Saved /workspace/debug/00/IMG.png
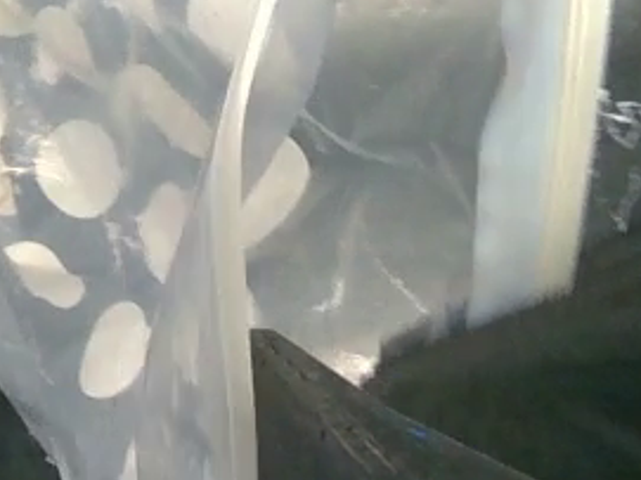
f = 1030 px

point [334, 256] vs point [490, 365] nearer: point [490, 365]
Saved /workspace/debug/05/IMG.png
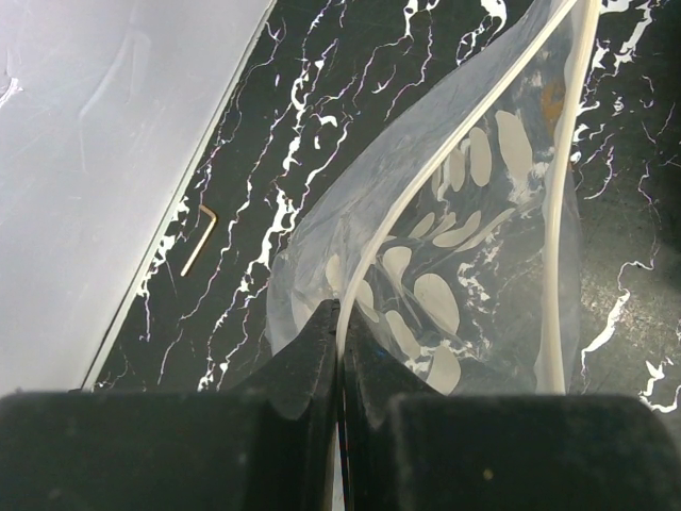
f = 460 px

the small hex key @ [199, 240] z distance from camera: 401 mm
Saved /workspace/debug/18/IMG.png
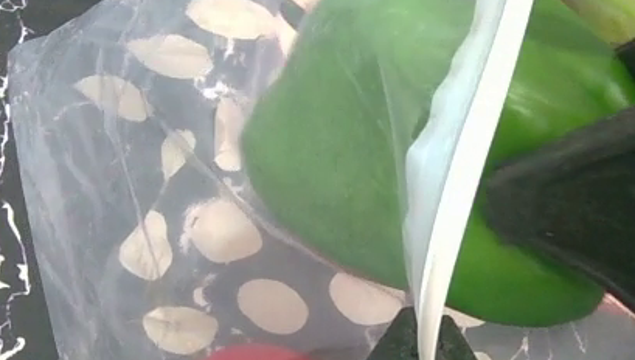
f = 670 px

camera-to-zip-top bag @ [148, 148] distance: 320 mm
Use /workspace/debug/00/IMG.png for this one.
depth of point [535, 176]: 142 mm
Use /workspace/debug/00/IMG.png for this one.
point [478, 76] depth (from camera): 359 mm
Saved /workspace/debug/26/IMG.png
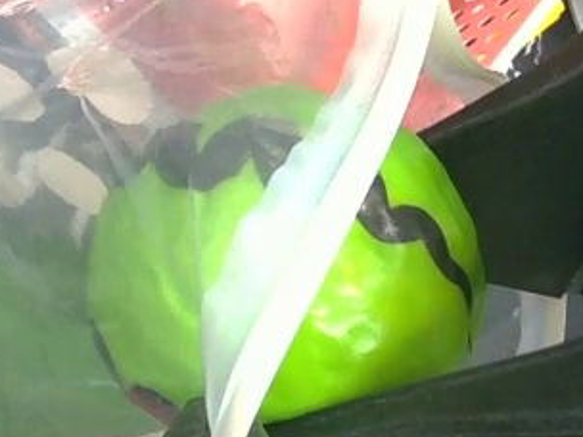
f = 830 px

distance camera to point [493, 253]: 209 mm
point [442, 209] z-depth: 161 mm
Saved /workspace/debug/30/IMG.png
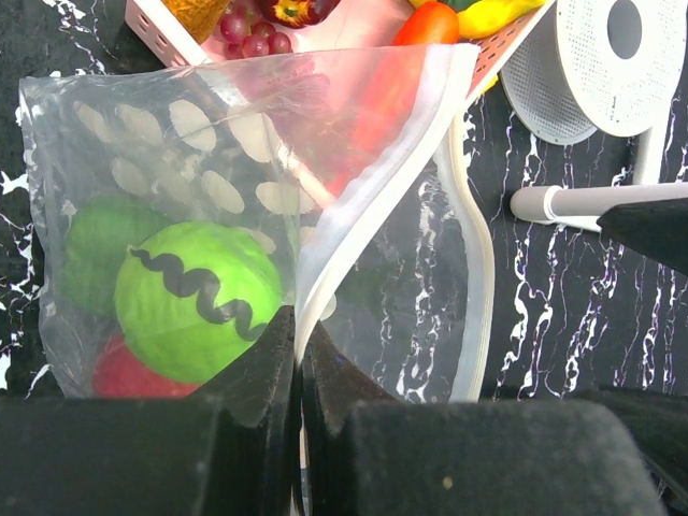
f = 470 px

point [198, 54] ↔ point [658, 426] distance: 255 mm
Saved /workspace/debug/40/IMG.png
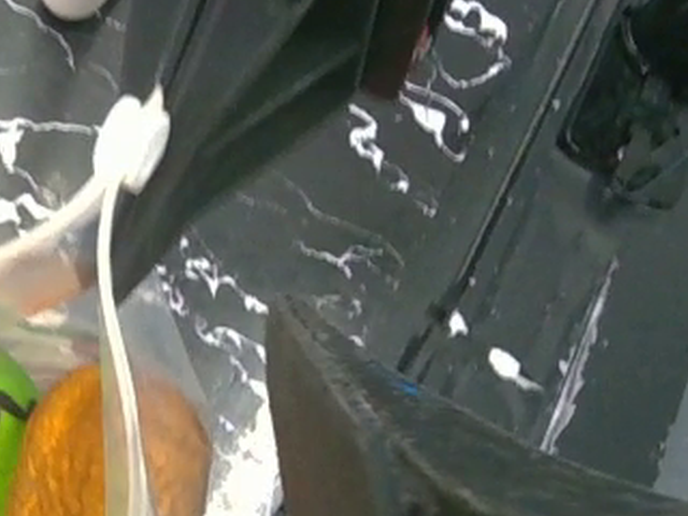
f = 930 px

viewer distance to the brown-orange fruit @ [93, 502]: 218 mm
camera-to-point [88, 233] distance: 191 mm
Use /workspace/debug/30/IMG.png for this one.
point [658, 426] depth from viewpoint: 138 mm
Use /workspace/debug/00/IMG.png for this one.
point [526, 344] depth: 145 mm
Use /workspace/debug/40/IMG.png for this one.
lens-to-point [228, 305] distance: 426 mm
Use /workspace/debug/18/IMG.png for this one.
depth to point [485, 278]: 135 mm
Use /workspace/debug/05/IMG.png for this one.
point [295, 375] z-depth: 87 mm
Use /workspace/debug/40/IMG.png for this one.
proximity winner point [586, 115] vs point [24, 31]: point [24, 31]
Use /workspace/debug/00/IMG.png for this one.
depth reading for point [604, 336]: 136 mm
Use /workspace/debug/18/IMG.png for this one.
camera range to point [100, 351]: 316 mm
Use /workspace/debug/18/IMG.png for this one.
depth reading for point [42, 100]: 342 mm
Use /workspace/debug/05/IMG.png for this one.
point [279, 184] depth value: 383 mm
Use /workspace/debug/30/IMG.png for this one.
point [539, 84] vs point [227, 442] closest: point [227, 442]
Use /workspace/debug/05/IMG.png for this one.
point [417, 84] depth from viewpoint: 355 mm
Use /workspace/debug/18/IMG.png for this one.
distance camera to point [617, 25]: 149 mm
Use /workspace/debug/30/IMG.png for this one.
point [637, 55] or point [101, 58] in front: point [101, 58]
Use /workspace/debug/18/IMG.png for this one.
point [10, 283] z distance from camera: 327 mm
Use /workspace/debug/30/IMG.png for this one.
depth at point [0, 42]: 264 mm
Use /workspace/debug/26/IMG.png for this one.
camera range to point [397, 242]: 147 mm
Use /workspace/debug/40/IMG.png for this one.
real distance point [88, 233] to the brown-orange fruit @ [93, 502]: 69 mm
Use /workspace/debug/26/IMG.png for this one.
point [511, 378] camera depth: 128 mm
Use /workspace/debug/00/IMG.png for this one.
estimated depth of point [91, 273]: 340 mm
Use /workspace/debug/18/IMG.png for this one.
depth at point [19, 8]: 356 mm
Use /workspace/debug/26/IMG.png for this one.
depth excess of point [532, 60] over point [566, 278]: 268 mm
